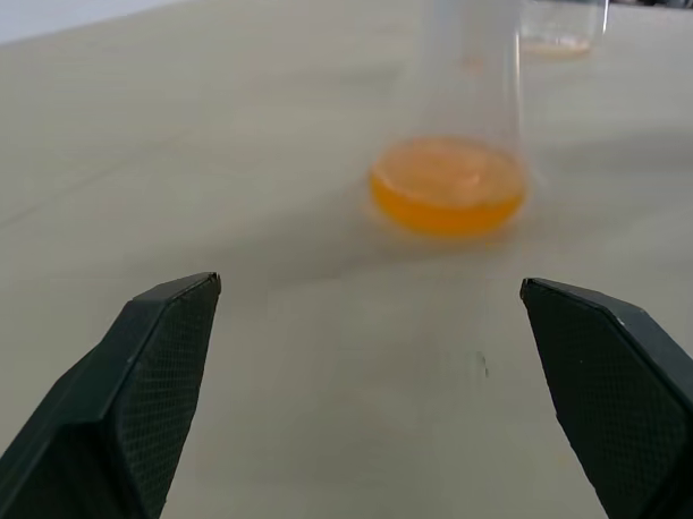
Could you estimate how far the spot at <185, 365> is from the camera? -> 3.1in
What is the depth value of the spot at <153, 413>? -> 2.6in
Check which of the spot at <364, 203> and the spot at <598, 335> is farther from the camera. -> The spot at <364, 203>
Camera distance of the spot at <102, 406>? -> 2.2in
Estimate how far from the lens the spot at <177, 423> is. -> 3.0in
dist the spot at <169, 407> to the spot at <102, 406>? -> 0.7in
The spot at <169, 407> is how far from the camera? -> 2.8in
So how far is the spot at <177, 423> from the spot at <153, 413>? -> 0.4in
